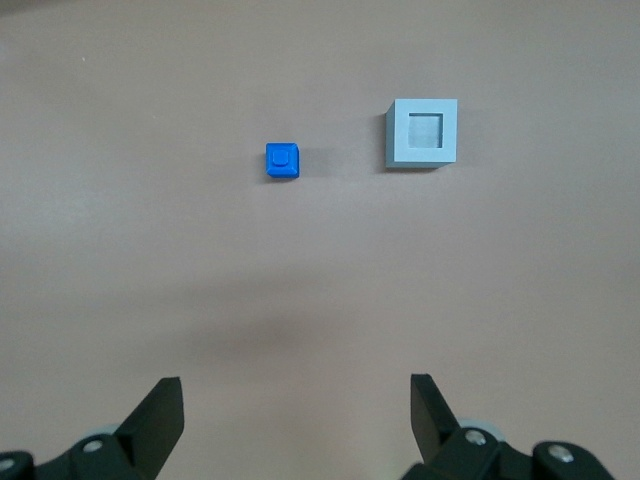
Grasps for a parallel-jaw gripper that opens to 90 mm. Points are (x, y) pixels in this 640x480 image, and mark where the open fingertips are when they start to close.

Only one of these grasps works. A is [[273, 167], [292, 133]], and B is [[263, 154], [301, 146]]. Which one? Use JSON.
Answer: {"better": "B", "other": "finger_hits_object"}

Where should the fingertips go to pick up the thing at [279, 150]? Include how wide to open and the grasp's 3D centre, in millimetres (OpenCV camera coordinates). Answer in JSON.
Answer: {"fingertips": [[262, 160], [304, 162]], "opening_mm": 65, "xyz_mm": [-63, -122, 591]}

